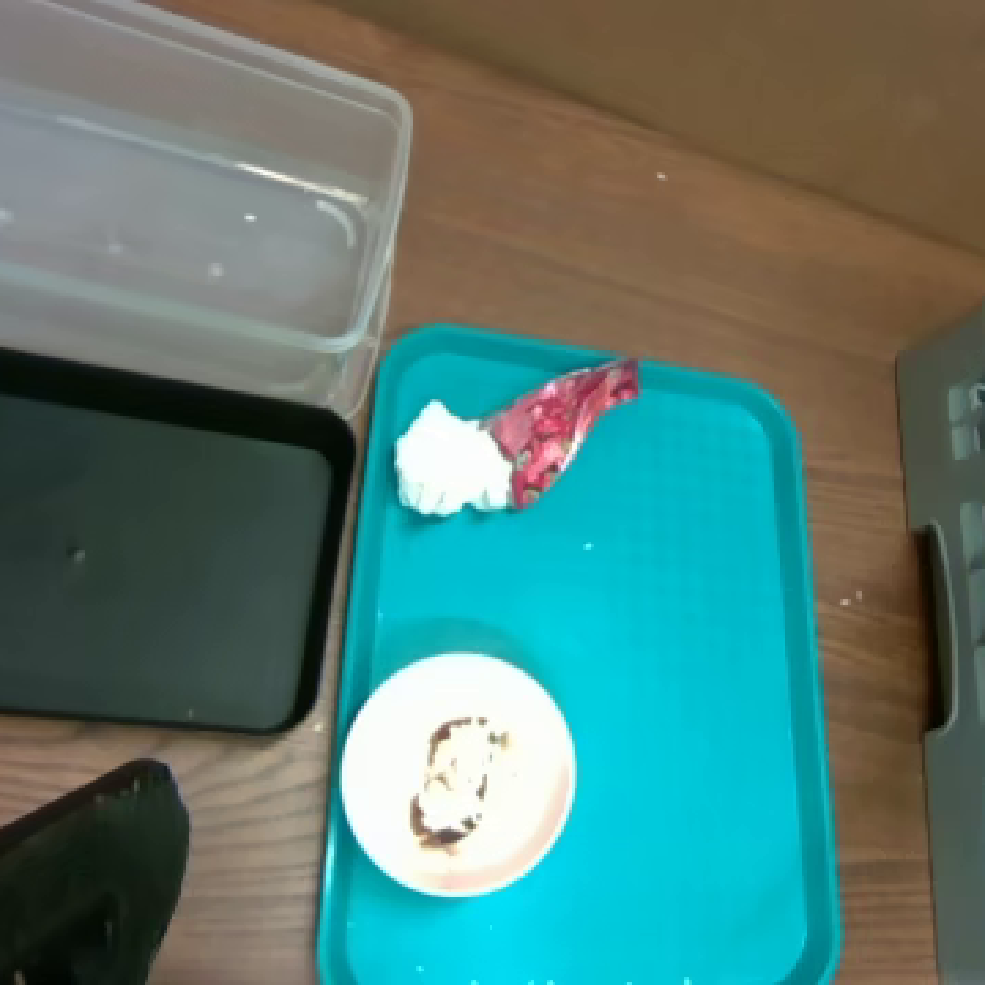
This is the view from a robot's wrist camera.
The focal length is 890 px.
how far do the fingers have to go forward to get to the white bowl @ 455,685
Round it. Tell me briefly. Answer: 32 cm ahead.
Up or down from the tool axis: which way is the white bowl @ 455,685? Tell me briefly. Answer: Move down.
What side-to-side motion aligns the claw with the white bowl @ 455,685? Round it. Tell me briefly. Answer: About 8 cm to the left.
